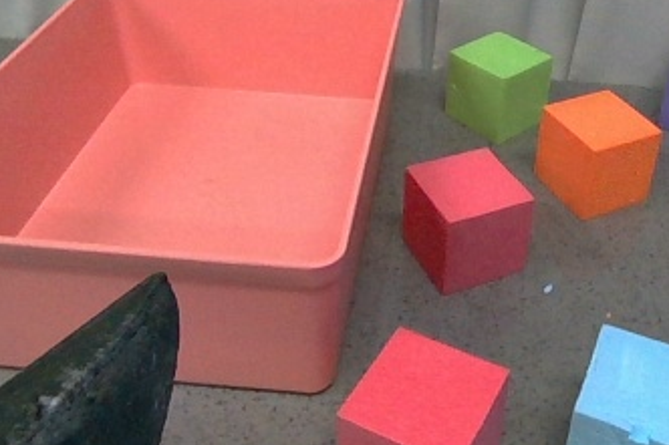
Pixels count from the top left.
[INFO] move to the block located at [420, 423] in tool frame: left by 1.6 centimetres, down by 20.5 centimetres, forward by 16.4 centimetres
